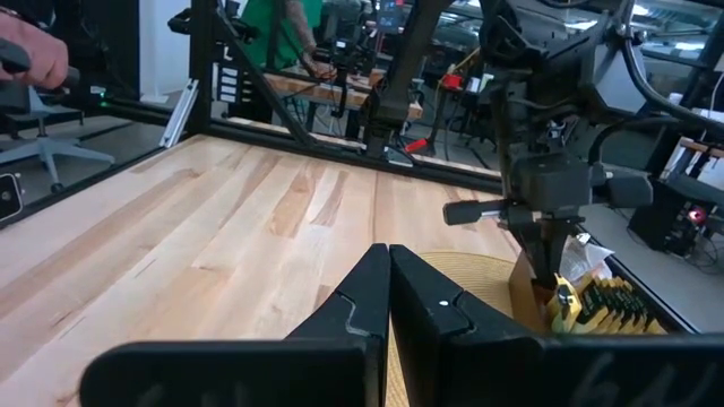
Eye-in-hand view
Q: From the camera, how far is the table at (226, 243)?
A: 403 millimetres
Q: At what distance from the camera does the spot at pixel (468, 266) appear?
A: 456 millimetres
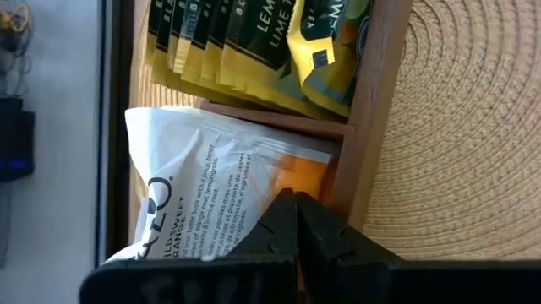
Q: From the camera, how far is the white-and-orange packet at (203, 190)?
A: 101 millimetres
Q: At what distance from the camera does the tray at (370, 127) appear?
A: 100 millimetres
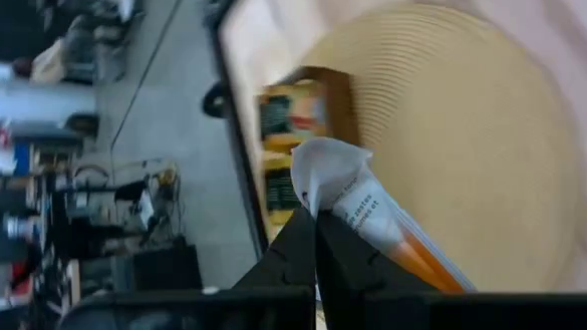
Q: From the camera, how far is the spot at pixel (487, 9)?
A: 262 millimetres
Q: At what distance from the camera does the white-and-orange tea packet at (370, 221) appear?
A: 101 millimetres
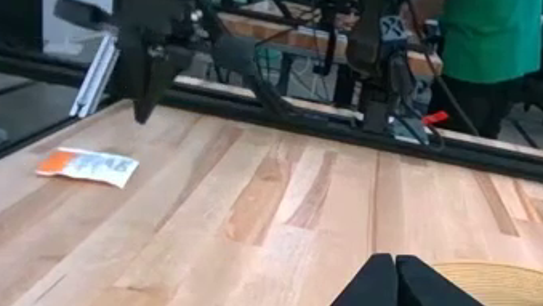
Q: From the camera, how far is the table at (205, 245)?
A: 434 millimetres
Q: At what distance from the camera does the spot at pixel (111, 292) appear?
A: 366 millimetres
